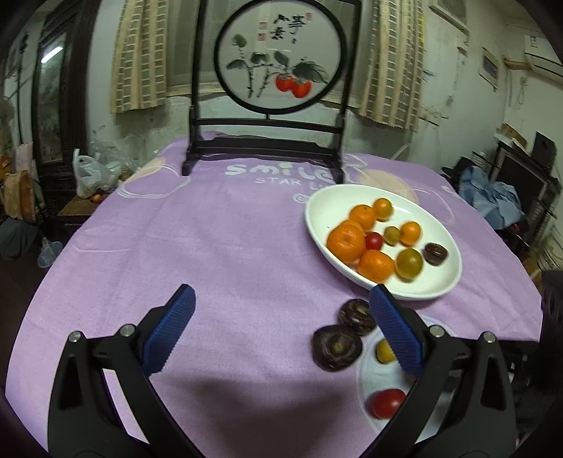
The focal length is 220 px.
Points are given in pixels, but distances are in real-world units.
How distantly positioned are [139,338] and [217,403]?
4.46 inches

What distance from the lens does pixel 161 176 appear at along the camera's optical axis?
38.3 cm

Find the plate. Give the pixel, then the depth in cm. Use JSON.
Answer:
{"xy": [429, 282], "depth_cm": 23.3}

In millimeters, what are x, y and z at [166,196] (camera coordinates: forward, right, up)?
(328, -194, 46)

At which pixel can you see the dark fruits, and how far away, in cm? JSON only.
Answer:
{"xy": [335, 346], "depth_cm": 15.5}

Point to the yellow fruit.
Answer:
(385, 350)

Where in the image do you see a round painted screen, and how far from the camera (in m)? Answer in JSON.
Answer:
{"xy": [277, 56], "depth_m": 0.352}

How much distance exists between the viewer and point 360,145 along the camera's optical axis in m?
1.079

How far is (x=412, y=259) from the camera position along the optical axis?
0.221 m

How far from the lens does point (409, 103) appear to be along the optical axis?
31.00 inches

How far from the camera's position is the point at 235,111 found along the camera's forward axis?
963mm

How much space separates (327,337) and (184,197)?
299 mm

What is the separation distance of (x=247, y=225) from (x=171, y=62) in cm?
111.6

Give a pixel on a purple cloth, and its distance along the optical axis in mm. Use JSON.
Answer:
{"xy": [197, 240], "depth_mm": 262}

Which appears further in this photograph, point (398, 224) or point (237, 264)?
point (398, 224)

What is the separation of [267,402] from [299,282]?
134mm

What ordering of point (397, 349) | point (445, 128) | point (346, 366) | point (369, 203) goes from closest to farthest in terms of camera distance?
point (397, 349) < point (346, 366) < point (369, 203) < point (445, 128)

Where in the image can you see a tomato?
(387, 403)

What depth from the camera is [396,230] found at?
282 millimetres

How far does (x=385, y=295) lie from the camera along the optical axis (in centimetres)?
9.3

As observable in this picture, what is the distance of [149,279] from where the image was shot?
0.657ft

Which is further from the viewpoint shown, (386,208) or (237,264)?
(386,208)

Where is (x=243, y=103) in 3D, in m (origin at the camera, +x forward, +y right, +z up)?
(0.431, -0.085, 0.272)
